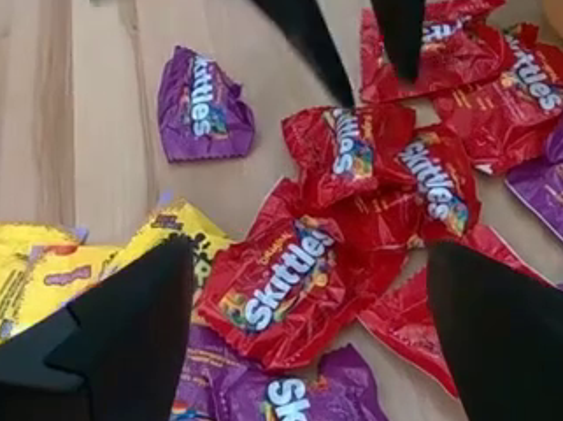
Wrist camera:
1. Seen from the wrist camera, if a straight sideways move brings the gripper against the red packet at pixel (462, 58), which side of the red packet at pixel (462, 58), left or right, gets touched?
left
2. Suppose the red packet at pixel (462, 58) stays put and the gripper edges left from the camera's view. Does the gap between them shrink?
no
